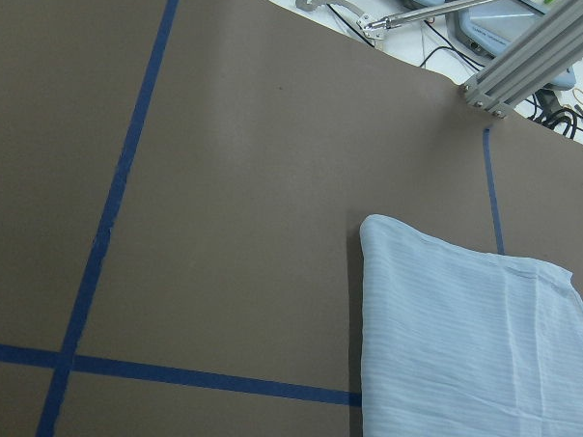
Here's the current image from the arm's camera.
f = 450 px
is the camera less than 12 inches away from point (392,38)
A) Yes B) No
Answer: B
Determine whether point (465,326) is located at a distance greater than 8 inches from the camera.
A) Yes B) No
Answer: A
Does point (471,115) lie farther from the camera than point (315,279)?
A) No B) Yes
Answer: B
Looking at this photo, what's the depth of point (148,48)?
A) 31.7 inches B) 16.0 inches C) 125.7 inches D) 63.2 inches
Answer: B
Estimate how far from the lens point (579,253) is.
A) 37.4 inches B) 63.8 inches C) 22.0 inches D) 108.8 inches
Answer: C
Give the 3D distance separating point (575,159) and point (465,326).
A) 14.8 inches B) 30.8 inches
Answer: A
